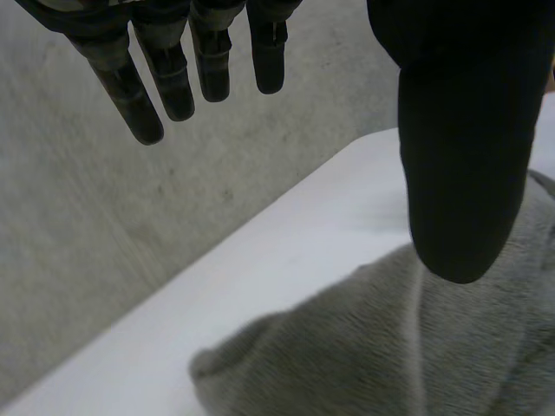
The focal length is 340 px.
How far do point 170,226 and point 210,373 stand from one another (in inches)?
13.50

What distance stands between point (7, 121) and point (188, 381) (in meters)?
0.45

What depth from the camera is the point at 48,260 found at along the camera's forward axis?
51.7 cm

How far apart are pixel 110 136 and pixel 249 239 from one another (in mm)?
296

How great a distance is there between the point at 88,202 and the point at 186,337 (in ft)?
0.94

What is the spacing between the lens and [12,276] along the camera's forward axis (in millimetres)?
491

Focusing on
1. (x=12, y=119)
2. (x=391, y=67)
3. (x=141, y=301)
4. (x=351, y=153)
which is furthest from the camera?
(x=391, y=67)

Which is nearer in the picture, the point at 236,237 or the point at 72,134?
the point at 72,134

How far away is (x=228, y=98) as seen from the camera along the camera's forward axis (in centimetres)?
70.0

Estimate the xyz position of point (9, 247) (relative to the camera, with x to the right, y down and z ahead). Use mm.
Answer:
(-389, 53, 489)

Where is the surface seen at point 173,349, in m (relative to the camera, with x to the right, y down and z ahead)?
(-0.128, 0.171, 0.416)

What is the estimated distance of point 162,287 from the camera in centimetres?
61.7

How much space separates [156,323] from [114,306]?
0.395 ft

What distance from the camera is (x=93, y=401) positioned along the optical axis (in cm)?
39.6

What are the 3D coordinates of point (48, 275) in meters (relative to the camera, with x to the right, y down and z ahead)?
(-0.351, 0.099, 0.516)

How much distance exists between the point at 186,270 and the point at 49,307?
8.61 inches

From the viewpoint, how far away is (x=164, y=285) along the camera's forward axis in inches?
24.39

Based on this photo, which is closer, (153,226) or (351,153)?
(153,226)

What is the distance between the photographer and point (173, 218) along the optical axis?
632mm

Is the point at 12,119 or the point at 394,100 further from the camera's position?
the point at 394,100

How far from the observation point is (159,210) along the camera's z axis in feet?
2.02

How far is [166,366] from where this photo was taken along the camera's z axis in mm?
391

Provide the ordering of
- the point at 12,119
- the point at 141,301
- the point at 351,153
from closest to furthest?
the point at 12,119, the point at 141,301, the point at 351,153
